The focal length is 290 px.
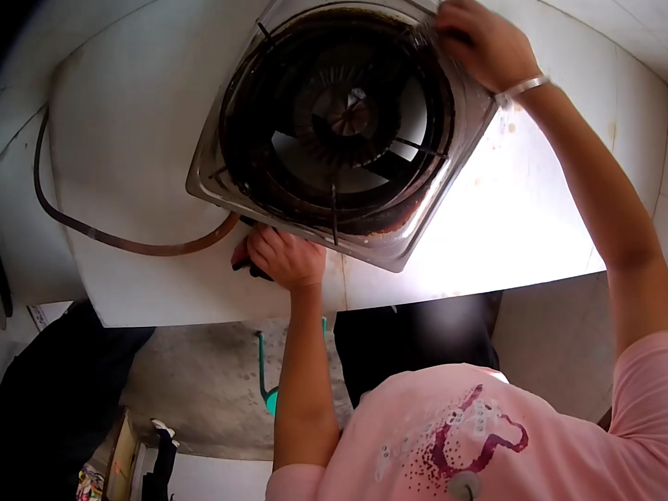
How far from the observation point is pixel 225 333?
1.497 metres

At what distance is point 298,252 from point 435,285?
0.263 metres

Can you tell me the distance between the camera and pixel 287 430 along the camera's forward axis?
10.49 inches

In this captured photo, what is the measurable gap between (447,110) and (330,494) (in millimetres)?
399

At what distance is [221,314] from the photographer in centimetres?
50.4

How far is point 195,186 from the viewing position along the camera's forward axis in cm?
29.4

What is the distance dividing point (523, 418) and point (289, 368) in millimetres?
272

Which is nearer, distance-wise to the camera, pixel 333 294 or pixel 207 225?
pixel 207 225

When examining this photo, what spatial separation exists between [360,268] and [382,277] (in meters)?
0.044

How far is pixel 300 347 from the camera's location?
0.358m

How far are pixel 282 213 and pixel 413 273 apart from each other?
275 millimetres

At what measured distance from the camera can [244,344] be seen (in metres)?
1.551

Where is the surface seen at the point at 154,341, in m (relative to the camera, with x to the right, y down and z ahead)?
(-1.233, 0.560, 1.581)

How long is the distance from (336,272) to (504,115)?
1.269ft

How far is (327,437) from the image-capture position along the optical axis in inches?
10.34

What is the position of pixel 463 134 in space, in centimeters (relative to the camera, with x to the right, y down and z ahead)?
(14.2, -13.6, 28.7)

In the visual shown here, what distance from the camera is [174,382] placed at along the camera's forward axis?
172.1 centimetres

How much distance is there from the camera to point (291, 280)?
0.435m

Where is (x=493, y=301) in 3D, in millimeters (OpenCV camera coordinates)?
(884, 284, 1407)
